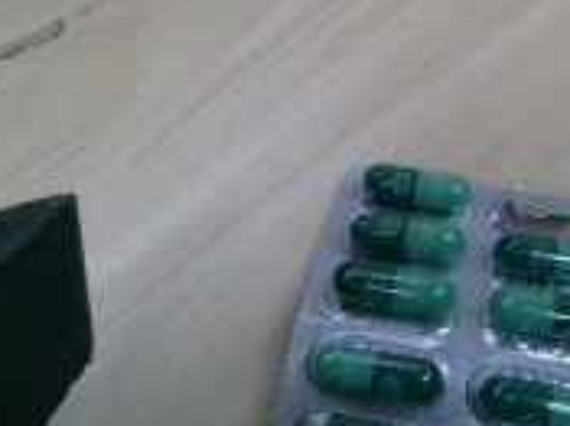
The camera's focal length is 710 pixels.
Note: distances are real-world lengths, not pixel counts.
Straight-line distance, the spot at x=558, y=339 to the spot at x=509, y=216: 2.8 centimeters.
From the lens, the spot at x=509, y=216 is about 13.9 centimeters away.
Along the camera's viewing axis, the spot at x=271, y=30 is 17.2 centimeters out.
Of the two, the spot at x=8, y=8 and the spot at x=558, y=339, the one nearest the camera is the spot at x=558, y=339.
Going straight from the spot at x=483, y=27 to the spot at x=271, y=30 covers 5.2 centimeters.
The spot at x=522, y=99 has a depth from the camera of 15.5 centimeters.
The spot at x=8, y=8 and the spot at x=92, y=219 sit about 6.9 centimeters from each other.
